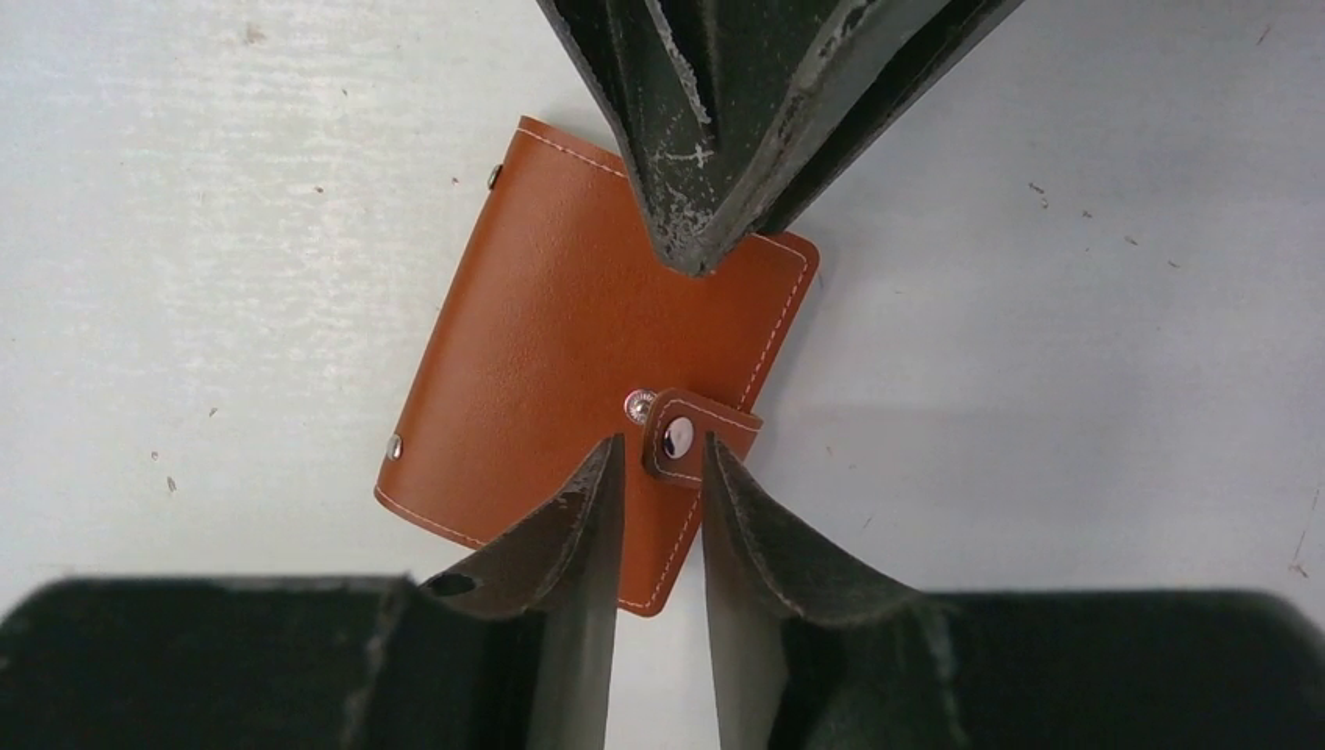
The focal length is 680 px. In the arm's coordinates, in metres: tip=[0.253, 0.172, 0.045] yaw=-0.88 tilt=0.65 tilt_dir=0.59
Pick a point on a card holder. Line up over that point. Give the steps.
Card holder: at (582, 335)
Going straight down, the gripper lands at: (659, 441)
Offset right in the image: about -0.018 m
Offset up in the image: about 0.022 m
Image right, in the arm's axes = (cos(yaw), sin(yaw)) = (cos(-0.88), sin(-0.88)) = (0.637, -0.771)
Image up, in the arm's axes = (-sin(yaw), cos(yaw)) = (0.771, 0.637)
Move = offset right * image right + offset up * image up = -0.018 * (0.637, -0.771) + 0.022 * (0.771, 0.637) = (0.005, 0.028) m
Goal = tip + move = (0.253, 0.172) + (0.005, 0.028) = (0.258, 0.200) m
Length of the move = sqrt(0.005^2 + 0.028^2) = 0.028 m
Lined up to begin with (within 0.02 m)? 0.028 >= 0.02, so no
